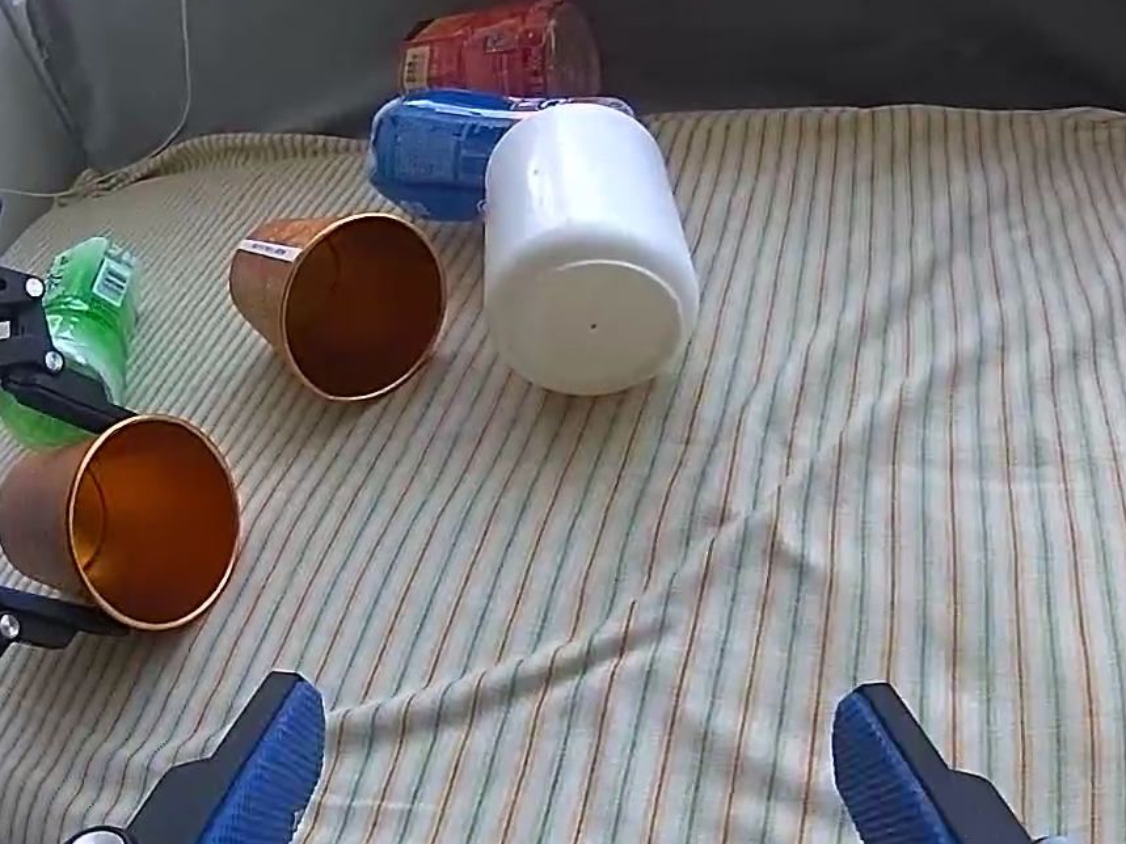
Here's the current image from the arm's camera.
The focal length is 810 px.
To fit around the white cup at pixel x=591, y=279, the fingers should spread 6.4 cm.
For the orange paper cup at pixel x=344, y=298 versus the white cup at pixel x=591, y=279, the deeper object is the orange paper cup.
